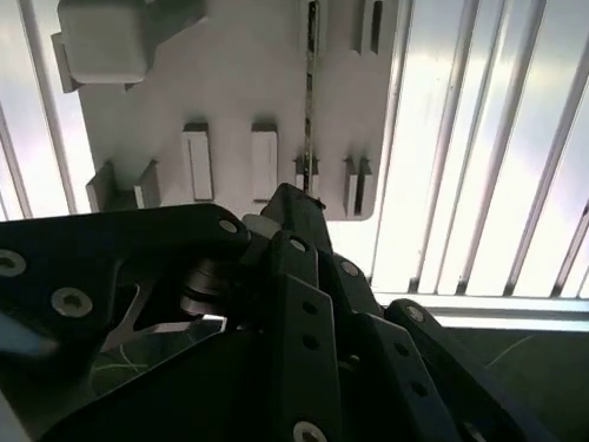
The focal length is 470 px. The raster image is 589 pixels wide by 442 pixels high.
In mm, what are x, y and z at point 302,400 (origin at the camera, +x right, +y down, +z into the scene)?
(1, 27, 70)

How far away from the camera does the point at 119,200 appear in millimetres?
336

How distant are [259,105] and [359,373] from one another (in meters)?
0.24

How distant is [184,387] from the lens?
0.07 meters

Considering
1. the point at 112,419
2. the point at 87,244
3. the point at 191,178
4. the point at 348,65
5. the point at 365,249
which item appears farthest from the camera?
the point at 365,249

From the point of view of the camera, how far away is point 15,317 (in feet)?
0.21

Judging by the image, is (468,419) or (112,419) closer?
(112,419)

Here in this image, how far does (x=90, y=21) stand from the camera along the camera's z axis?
0.16 meters

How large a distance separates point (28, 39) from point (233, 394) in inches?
12.33

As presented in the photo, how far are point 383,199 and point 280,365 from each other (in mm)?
295

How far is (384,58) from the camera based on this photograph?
30.0 centimetres

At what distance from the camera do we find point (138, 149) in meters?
0.33

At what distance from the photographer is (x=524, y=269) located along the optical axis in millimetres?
390

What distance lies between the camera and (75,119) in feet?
1.06

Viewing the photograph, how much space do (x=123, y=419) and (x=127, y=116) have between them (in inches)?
11.26

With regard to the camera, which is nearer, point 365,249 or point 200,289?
point 200,289

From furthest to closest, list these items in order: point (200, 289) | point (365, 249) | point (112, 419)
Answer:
point (365, 249) → point (200, 289) → point (112, 419)

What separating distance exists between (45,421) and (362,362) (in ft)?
0.20

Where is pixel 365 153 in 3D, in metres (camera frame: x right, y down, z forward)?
(0.049, -0.047, 0.332)

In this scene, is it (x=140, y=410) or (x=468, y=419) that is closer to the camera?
(x=140, y=410)

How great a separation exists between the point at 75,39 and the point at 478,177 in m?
0.28

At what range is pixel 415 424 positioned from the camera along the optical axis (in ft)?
0.25

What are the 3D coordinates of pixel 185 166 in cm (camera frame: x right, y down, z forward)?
(-7.6, -3.8, 32.3)
